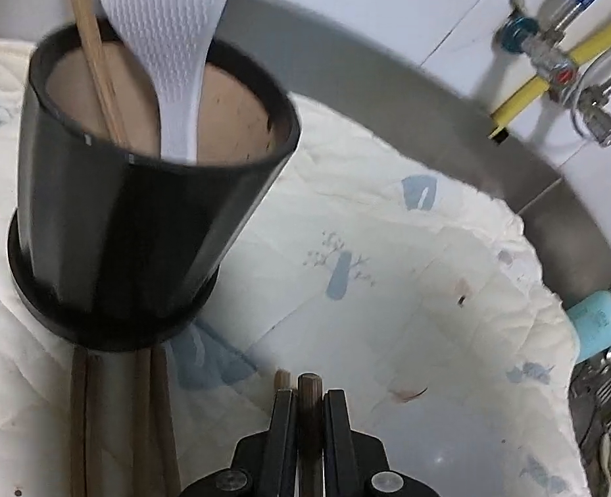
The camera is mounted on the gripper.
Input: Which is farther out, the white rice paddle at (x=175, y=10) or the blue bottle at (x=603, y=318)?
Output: the blue bottle
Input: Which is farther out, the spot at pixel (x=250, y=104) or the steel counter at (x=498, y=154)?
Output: the steel counter at (x=498, y=154)
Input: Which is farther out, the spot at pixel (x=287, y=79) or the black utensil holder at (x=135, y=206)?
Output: the spot at pixel (x=287, y=79)
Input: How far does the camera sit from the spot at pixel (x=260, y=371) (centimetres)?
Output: 20.3 cm
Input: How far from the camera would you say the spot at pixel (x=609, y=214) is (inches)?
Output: 17.4 in
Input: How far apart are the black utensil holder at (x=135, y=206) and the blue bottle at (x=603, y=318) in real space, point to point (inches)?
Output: 19.0 in
